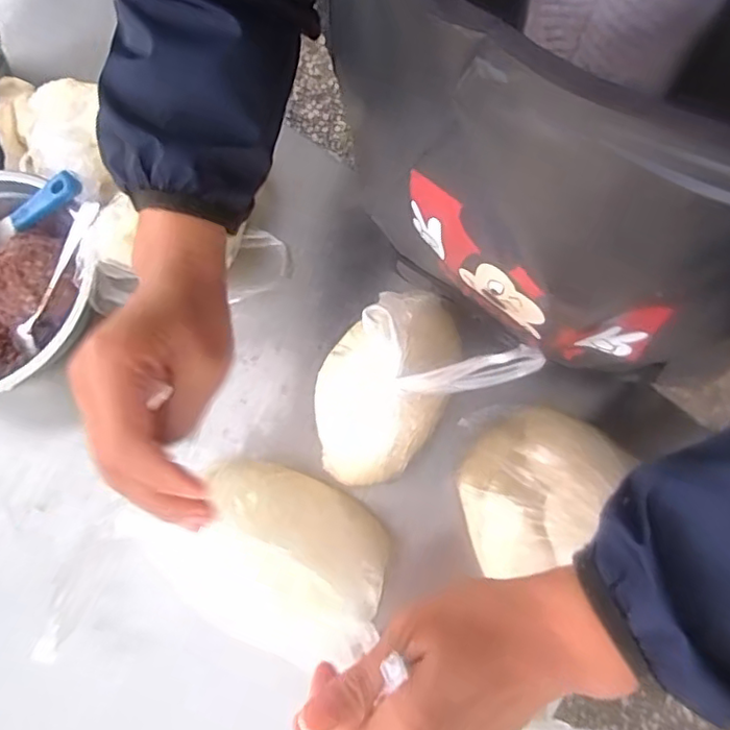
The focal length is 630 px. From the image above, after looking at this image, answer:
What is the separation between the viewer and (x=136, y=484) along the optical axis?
28.6cm

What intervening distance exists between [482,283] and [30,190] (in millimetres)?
429

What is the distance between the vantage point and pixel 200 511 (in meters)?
0.302

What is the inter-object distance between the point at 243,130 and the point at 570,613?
27.1 cm

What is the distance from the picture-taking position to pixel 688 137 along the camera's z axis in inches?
6.43

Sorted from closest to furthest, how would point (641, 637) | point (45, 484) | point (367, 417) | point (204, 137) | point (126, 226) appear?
1. point (641, 637)
2. point (204, 137)
3. point (367, 417)
4. point (126, 226)
5. point (45, 484)

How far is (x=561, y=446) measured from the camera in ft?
1.452

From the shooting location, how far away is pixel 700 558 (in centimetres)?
25.3

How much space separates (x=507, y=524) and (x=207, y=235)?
270 mm

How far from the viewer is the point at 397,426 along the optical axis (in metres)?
0.436

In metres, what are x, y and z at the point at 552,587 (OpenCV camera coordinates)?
(0.080, 0.091, 0.283)

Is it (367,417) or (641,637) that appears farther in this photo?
(367,417)

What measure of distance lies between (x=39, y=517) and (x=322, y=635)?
24.6 cm

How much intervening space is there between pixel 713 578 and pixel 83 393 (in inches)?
10.25

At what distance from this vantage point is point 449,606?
289mm

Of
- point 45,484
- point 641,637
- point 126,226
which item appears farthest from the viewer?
point 45,484

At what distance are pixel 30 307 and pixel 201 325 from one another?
0.304m

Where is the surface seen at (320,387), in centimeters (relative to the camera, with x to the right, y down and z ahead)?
(-3.2, 1.3, 49.2)

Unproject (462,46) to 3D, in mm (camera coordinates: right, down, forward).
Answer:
(31, -102, 187)

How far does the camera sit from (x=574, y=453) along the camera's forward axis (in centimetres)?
43.5

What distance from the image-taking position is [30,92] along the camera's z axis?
0.558 meters

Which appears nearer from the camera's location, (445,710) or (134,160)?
(445,710)
